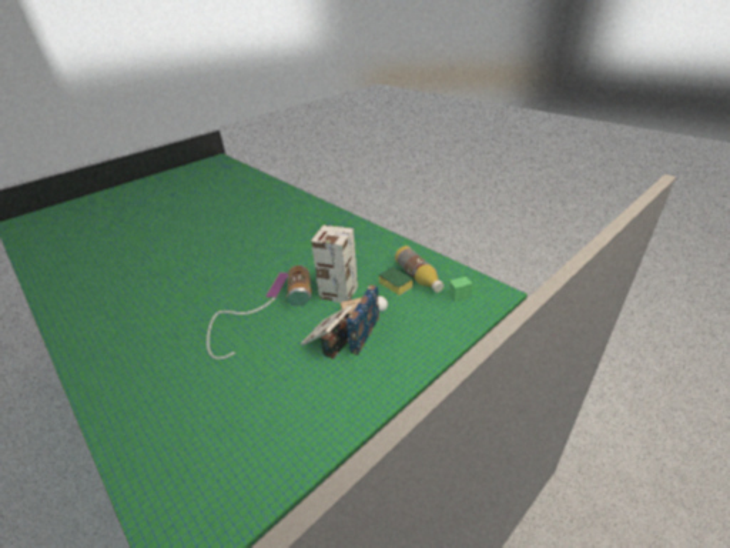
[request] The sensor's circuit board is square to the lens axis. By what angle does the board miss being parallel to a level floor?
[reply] 54°
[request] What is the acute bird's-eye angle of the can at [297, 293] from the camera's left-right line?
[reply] 82°
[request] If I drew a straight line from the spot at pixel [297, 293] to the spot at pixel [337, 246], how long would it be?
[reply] 19.2 centimetres
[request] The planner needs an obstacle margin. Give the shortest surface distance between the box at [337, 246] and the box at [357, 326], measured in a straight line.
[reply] 8.8 centimetres
